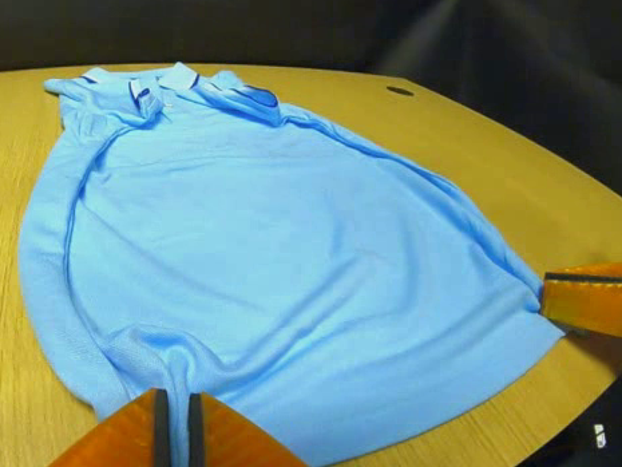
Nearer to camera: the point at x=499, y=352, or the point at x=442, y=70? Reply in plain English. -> It looks like the point at x=499, y=352 is nearer.
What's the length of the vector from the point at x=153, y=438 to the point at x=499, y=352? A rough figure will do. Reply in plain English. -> Best guess: 7 inches.
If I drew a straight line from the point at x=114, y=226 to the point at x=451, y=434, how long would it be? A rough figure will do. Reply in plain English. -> They're about 9 inches apart.
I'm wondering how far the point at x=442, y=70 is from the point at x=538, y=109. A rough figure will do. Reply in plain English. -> My estimate is 10 inches.
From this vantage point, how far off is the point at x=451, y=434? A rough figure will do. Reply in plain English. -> About 6 inches.
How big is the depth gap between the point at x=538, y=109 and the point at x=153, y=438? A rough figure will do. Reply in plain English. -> Roughly 29 inches farther from the camera.
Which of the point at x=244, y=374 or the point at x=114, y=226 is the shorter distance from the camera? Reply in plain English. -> The point at x=244, y=374 is closer.
